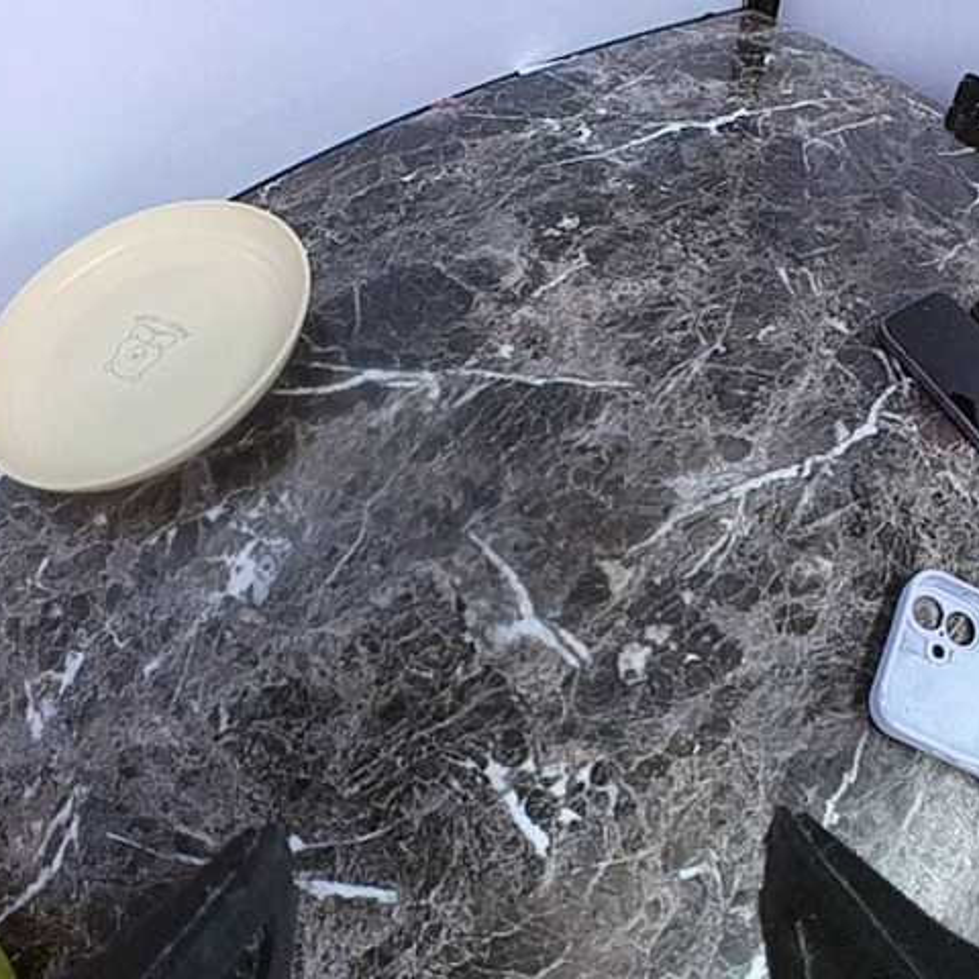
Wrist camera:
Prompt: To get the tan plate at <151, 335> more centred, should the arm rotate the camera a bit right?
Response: no

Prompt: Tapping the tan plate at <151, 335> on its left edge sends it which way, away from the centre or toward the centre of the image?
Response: toward the centre

